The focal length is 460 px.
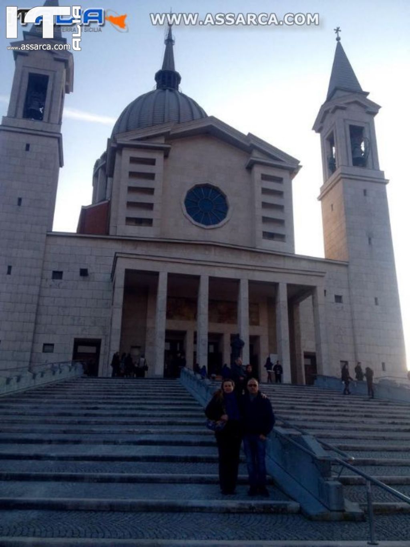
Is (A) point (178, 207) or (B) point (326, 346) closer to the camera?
(B) point (326, 346)

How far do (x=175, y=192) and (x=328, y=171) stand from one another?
12.4m

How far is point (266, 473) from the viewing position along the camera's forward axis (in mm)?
7797

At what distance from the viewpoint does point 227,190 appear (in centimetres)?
3297

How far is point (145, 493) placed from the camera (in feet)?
22.1

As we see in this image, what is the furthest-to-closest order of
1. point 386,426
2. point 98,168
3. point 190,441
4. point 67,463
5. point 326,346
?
point 98,168
point 326,346
point 386,426
point 190,441
point 67,463

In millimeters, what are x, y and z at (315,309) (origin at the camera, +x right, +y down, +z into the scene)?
(6365, 2095, 26703)

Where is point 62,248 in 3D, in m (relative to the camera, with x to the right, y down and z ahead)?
(-8.45, -1.49, 27.48)

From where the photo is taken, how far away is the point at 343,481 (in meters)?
7.52

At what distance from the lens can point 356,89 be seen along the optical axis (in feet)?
120

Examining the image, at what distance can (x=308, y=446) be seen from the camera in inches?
270

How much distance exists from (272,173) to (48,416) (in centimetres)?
2586

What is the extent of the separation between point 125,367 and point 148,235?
30.5 ft

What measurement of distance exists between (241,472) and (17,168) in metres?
26.2

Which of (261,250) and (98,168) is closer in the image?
(261,250)

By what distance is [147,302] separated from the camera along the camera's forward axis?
93.5ft

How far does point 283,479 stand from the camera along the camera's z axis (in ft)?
24.0

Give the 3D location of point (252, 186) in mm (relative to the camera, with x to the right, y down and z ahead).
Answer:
(3371, -6226, 33281)

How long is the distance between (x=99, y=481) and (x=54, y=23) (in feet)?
85.7

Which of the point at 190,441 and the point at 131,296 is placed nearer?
the point at 190,441

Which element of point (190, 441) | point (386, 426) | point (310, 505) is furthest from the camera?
point (386, 426)

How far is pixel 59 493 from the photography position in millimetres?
6570

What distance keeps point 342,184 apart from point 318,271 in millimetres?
8926
